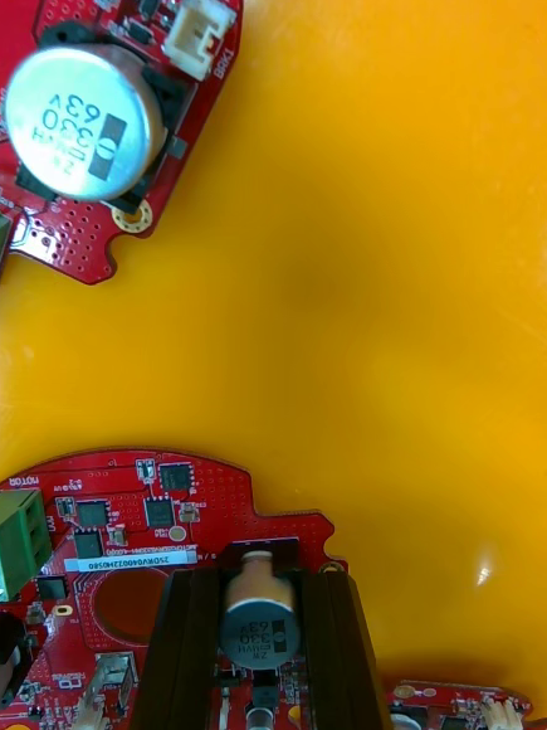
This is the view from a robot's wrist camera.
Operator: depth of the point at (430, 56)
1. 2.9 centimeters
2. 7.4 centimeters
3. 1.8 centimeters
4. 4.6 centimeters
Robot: 2
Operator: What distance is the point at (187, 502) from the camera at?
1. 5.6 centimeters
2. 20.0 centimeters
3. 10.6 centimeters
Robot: 3
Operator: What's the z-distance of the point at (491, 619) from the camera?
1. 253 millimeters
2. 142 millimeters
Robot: 2
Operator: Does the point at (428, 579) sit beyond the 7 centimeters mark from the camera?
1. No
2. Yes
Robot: 2
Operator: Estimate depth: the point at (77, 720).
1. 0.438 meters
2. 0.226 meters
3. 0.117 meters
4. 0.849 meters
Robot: 3
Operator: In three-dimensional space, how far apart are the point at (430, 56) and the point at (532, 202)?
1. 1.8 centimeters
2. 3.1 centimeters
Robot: 2
